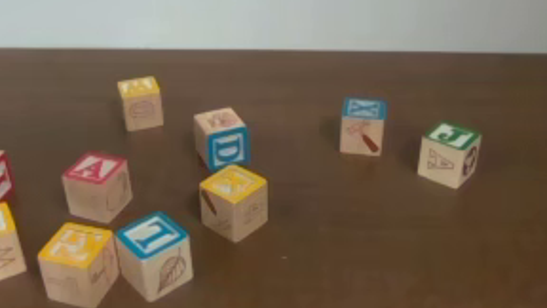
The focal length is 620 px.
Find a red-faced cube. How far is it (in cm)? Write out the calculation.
Location: (95, 177)
Endpoints: (67, 192), (128, 182)
Apparent size = sqrt((128 - 67)**2 + (192 - 182)**2) = 62 px
Physical size ~ 3.9 cm
Depth = focal length * physical size / apparent size = 620 * 3.9 / 62 = 39.0 cm
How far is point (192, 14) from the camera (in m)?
0.622
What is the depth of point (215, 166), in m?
0.443
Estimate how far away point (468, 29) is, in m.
0.605
